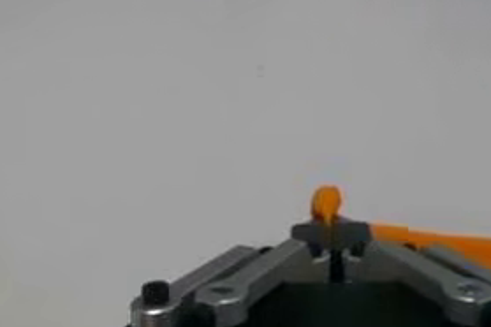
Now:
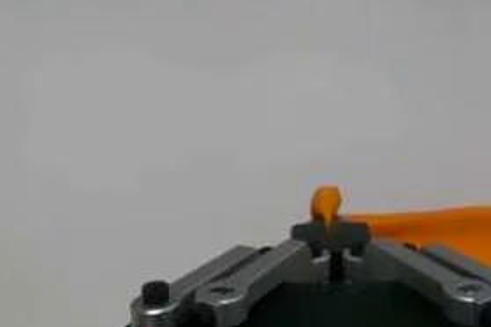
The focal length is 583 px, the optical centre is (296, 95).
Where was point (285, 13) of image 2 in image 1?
[355, 47]
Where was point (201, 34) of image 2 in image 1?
[229, 87]
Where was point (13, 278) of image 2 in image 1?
out of view
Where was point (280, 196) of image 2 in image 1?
out of view
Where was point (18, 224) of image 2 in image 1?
out of view
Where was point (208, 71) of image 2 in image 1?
[241, 162]
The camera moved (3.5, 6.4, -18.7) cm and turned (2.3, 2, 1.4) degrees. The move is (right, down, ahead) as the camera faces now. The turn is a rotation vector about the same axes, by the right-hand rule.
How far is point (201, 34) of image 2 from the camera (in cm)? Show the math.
Match in image 1: (229, 87)
Lens distortion: small
Without the rotation = (229, 87) rotated by (-2.3, -2, -1.4) degrees = (208, 112)
Disparity in y = 112 − 34 = 78 px
Pixels from centre = 112 − 95 = 17 px
Depth = (focal length × move down − pixels from centre × move ahead) ÷ disparity = (583 × 6.4 − 17 × (-18.7)) ÷ 78 = (3731.2 − (-317.9)) ÷ 78 = 4049.1 ÷ 78 = 51.9 cm
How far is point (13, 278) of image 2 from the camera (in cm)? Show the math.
Match in image 1: out of view, so can't triangulate
Depth by eye ≈ 29.1 cm
